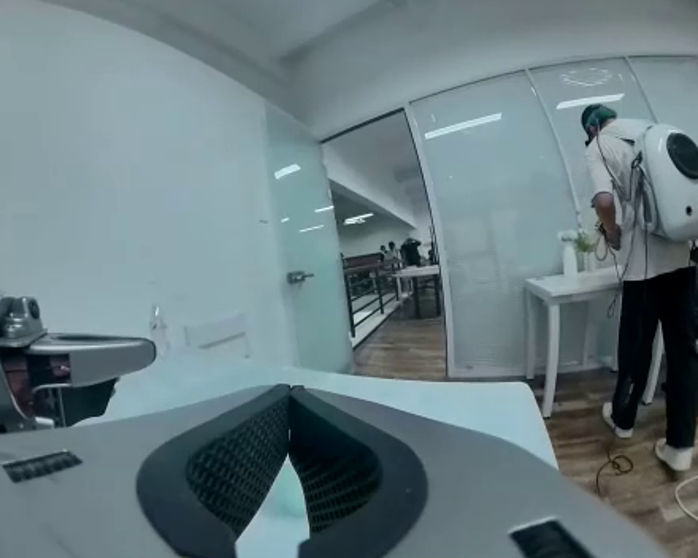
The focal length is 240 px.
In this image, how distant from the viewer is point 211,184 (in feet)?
3.599

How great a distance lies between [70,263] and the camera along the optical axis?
1.623 feet

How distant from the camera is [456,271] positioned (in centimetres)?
188.0

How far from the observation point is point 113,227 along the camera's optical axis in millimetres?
647

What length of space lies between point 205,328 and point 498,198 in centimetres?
212.9

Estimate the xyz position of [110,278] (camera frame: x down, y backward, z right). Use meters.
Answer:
(0.011, -0.635, -0.902)

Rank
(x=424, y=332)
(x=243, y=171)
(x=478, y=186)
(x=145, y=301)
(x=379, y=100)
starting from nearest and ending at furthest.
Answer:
(x=145, y=301), (x=243, y=171), (x=478, y=186), (x=379, y=100), (x=424, y=332)

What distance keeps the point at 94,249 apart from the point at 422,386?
116.5 cm

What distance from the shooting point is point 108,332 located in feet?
2.017

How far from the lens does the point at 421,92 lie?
176.7cm

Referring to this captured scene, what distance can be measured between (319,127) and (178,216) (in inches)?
73.49

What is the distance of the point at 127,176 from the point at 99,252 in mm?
364

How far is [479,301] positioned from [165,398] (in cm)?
201.5

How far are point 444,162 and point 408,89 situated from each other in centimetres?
77.0

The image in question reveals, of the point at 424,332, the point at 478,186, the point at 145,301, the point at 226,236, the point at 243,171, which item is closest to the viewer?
the point at 145,301

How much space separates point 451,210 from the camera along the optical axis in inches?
72.36

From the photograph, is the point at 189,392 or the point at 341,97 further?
the point at 341,97

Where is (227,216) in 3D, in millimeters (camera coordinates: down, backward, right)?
(-352, -1187, -667)

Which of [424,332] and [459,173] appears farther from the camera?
[424,332]

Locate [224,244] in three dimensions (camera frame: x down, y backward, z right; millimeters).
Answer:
(-182, -1158, -663)

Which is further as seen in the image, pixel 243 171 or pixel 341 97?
pixel 341 97

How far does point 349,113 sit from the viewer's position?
2.051m

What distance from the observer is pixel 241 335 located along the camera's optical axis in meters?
1.217
